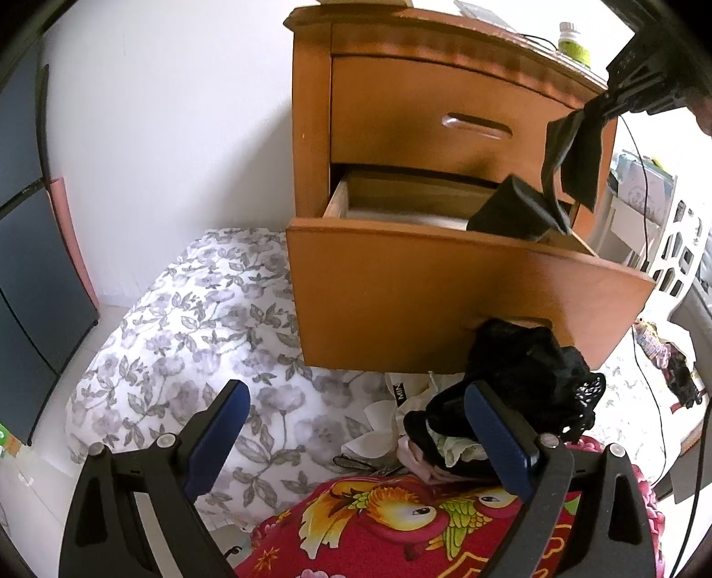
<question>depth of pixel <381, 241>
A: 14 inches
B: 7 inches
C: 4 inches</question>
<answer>B</answer>
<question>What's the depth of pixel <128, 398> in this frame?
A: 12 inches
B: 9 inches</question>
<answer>A</answer>
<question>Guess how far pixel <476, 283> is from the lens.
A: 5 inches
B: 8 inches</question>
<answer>B</answer>
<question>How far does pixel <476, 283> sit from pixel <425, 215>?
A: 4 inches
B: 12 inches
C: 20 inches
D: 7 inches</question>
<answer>B</answer>
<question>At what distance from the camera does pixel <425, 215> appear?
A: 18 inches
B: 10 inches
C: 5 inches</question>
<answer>A</answer>
